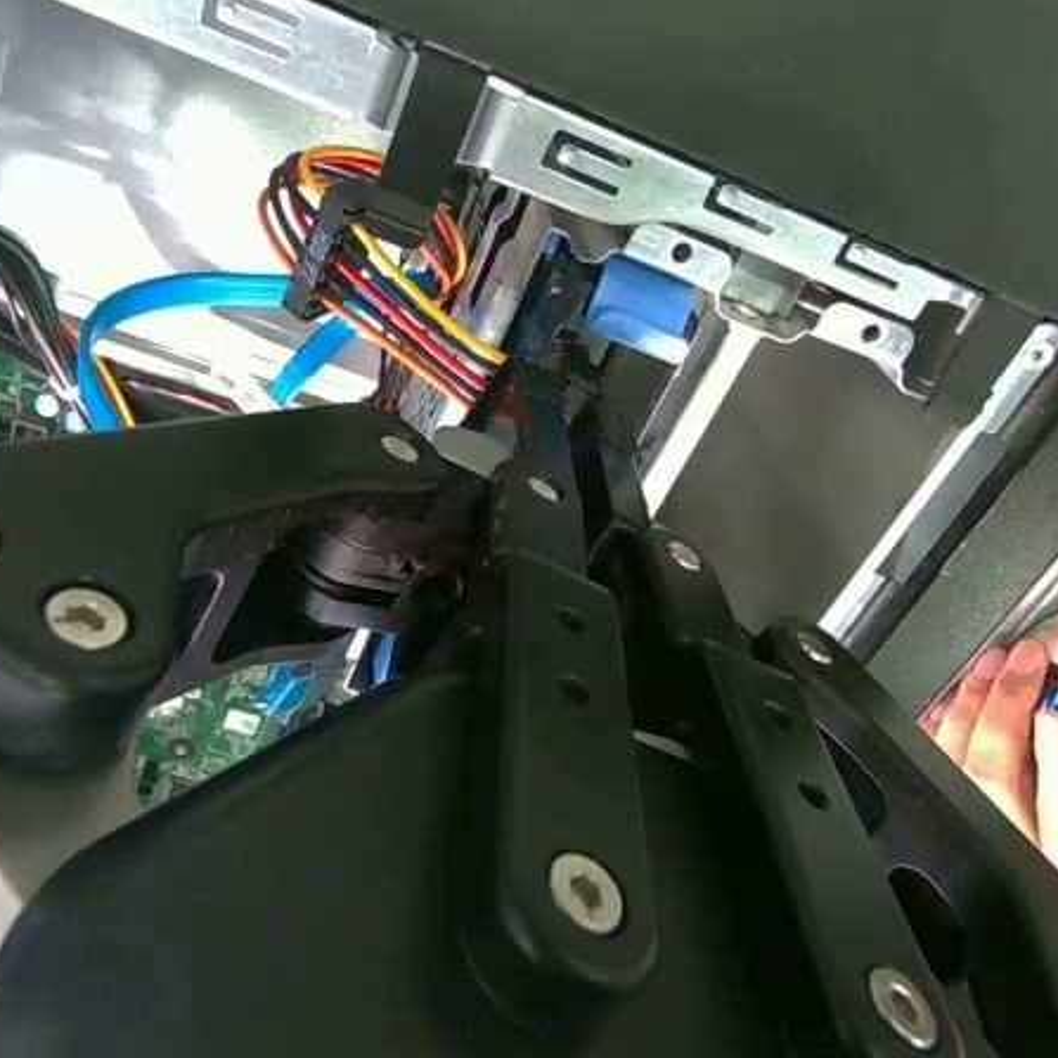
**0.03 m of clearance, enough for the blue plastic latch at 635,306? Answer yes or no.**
Yes.

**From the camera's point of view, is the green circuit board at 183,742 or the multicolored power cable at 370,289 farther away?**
The green circuit board.

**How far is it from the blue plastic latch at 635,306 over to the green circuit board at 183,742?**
About 0.313 m.

